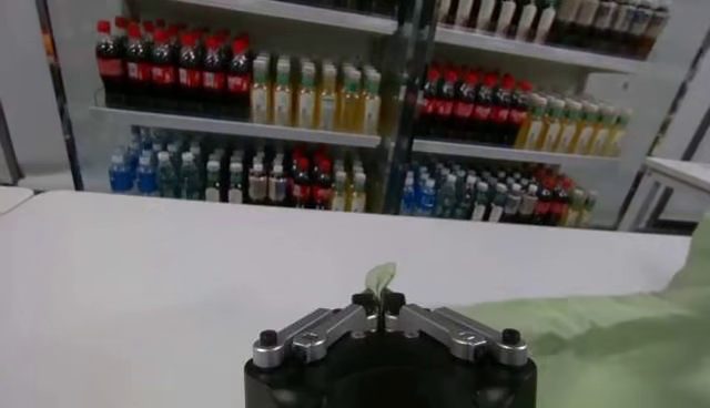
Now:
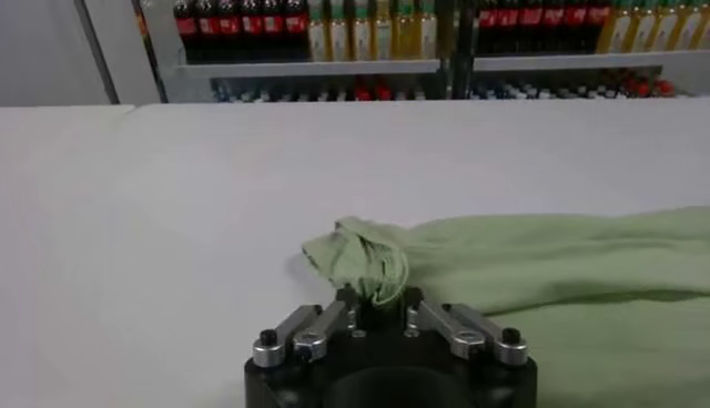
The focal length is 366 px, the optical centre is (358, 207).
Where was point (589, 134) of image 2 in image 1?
[528, 278]
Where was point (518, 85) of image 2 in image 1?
[449, 165]
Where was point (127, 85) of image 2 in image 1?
[23, 107]
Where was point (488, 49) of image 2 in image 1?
[425, 132]
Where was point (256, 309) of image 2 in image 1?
out of view
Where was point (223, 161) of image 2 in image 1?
[146, 311]
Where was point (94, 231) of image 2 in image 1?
out of view
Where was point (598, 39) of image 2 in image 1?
[517, 136]
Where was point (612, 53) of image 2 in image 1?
[527, 150]
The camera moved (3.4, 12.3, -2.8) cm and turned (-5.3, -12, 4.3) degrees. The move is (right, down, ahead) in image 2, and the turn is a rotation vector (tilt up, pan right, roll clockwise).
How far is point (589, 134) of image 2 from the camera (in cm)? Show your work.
In image 1: (528, 278)
Lens distortion: small
Without the rotation = (528, 278) rotated by (5.3, 12, -4.3) degrees = (634, 233)
Disparity in y = 233 - 134 = 99 px
Pixels from centre = 233 - 207 = 26 px
Depth = (focal length × move down - pixels from centre × move ahead) / disparity = (366 × 12.3 - 26 × (-2.8)) / 99 = (4501.8 - (-72.8)) / 99 = 4574.6 / 99 = 46.2 cm
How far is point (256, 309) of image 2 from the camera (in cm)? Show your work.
In image 1: out of view, so can't triangulate
Estimated depth ≈ 25.1 cm
